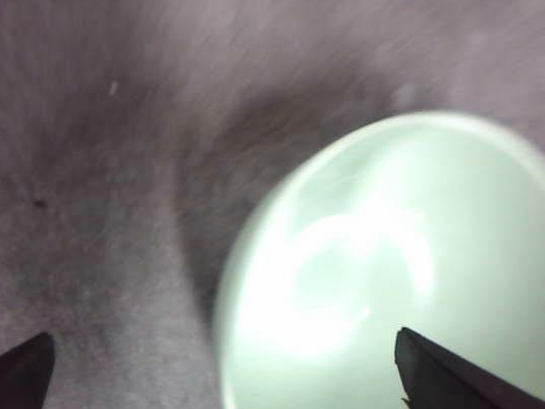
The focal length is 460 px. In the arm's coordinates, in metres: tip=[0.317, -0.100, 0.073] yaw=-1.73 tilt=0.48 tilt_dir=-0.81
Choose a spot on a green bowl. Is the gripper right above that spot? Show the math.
Green bowl: pixel (410, 225)
Where the gripper would land: (187, 312)
Error right in the picture ≈ 0.092 m
Error up in the picture ≈ 0.033 m
Picture right, in the arm's axes = (cos(yaw), sin(yaw)) = (cos(-1.73), sin(-1.73)) = (-0.159, -0.987)
Picture up, in the arm's axes = (-sin(yaw), cos(yaw)) = (0.987, -0.159)
Move = error right × picture right + error up × picture up = 0.092 × (-0.159, -0.987) + 0.033 × (0.987, -0.159) = (0.018, -0.096) m
Target = tip + move = (0.317, -0.100) + (0.018, -0.096) = (0.335, -0.196) m
Distance to move = √(0.018² + (-0.096)²) = 0.098 m
Lined up (within 0.02 m)? 0.098 ≥ 0.02, so no
